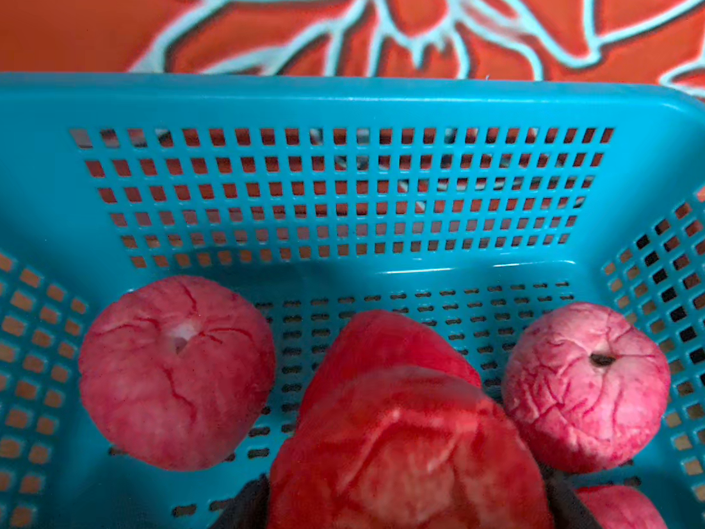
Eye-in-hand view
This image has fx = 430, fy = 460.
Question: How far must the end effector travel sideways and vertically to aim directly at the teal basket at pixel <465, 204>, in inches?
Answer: 1.2 in right, 0.2 in up

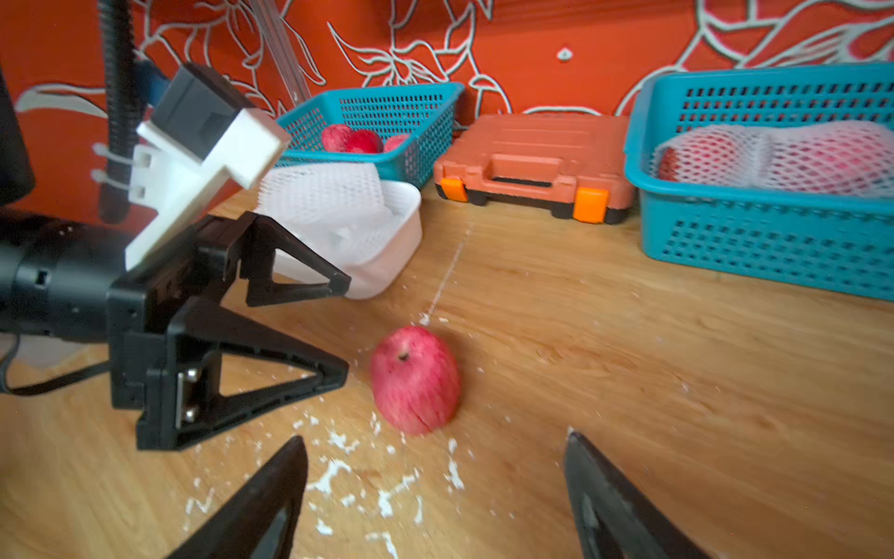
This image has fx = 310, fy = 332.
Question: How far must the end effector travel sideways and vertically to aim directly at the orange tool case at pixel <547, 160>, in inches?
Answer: 5.7 in right, 1.0 in up

